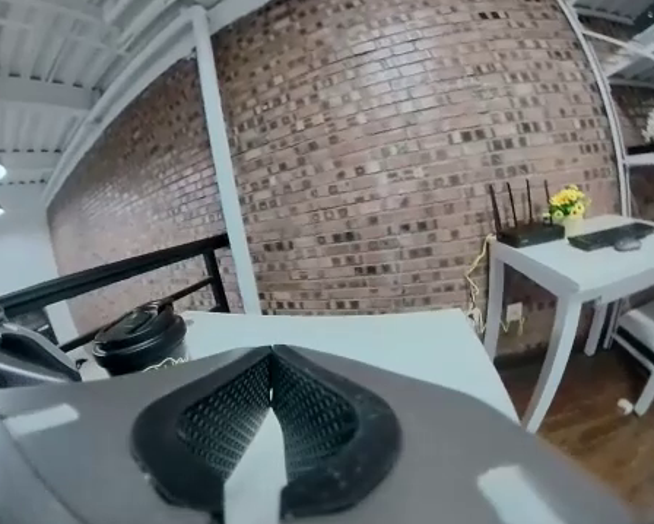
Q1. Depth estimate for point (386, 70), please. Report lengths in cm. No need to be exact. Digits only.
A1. 79

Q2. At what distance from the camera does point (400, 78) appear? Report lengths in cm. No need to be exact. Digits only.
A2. 79

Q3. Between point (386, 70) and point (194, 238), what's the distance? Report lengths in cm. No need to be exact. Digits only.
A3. 143

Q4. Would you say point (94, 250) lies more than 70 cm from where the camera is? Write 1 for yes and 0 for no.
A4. 1

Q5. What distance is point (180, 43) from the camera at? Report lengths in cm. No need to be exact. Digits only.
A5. 83

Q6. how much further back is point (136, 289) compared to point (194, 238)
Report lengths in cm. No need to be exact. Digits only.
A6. 30

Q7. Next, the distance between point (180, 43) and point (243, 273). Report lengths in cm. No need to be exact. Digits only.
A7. 162

